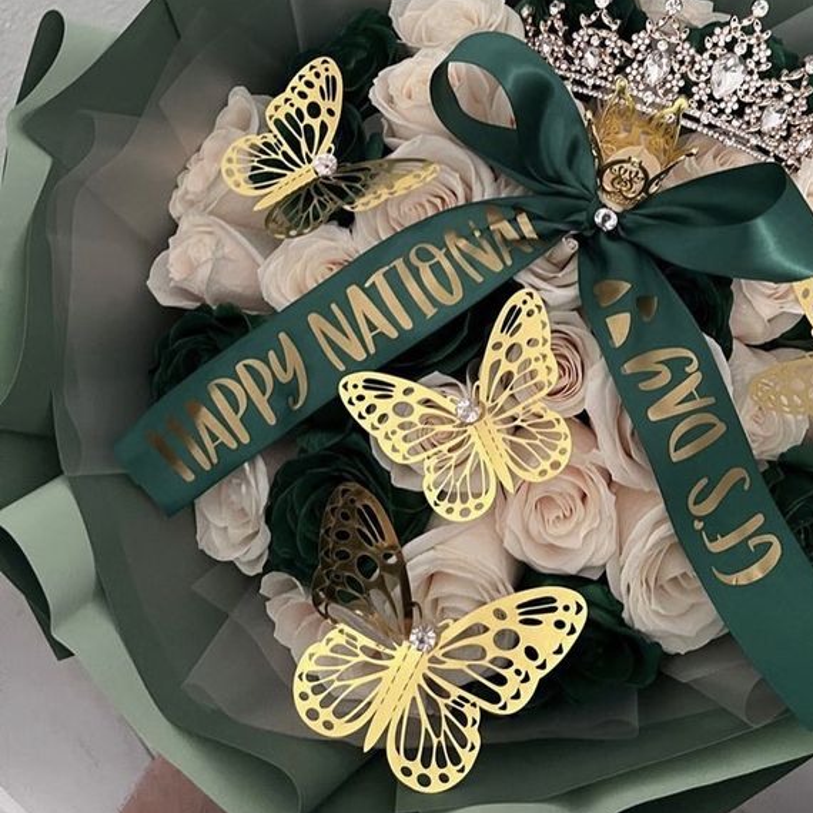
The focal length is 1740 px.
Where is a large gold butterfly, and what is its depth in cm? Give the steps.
Pixel: (418, 653)
Edges: (315, 585), (509, 713)
Size in pixels = sqrt((509 - 315)^2 + (713 - 585)^2) = 232 px
Real size ≈ 8.5 cm
Distance from the camera = focal length * real size / size in pixels = 1740 * 8.5 / 232 = 63.8 cm
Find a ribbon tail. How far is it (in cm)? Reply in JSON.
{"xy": [721, 492], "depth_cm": 64.3}
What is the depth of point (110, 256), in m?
0.719
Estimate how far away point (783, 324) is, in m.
0.689
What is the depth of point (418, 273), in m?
0.665
